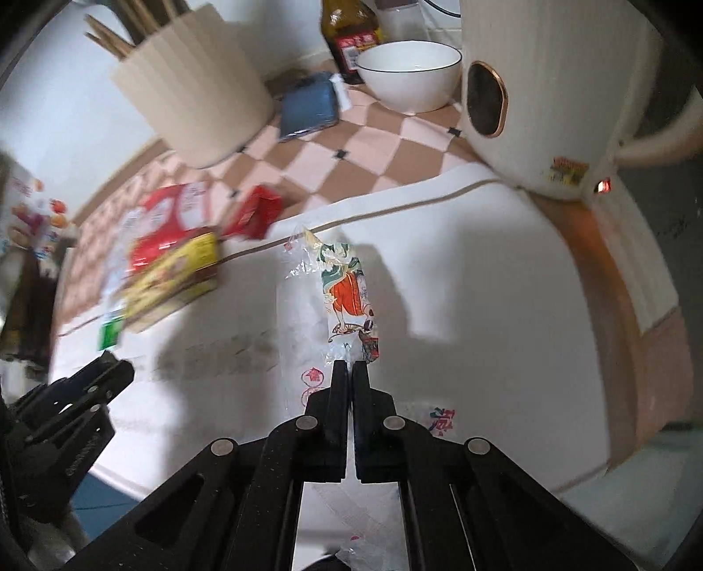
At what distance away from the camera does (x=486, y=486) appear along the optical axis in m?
0.048

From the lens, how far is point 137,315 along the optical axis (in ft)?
0.757

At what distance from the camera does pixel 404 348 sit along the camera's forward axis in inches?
6.57

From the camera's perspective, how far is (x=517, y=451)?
0.403 feet

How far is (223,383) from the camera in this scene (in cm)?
18.8

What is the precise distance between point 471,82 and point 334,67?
0.926ft

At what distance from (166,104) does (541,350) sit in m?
0.404

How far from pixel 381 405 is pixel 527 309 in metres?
0.127

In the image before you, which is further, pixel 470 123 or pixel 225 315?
pixel 225 315

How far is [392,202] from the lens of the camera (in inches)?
8.28

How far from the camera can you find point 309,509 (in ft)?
0.454

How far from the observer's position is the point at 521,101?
0.361ft

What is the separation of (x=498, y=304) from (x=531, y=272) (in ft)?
0.124

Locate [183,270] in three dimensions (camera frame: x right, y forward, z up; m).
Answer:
(-0.162, 0.228, 0.017)

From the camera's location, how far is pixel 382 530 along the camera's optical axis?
123mm

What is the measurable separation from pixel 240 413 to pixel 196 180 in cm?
30.3

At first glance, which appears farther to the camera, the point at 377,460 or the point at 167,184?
the point at 167,184

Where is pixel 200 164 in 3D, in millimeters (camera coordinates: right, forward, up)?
(-192, 286, 157)

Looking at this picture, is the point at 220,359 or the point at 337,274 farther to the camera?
the point at 220,359

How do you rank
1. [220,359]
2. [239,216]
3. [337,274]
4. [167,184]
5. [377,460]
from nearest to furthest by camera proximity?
[377,460]
[337,274]
[220,359]
[239,216]
[167,184]

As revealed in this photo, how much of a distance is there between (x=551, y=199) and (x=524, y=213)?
0.120 ft

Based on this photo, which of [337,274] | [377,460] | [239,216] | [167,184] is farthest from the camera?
[167,184]

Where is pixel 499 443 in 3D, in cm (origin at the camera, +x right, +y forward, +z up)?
(9.2, 12.9, -9.6)
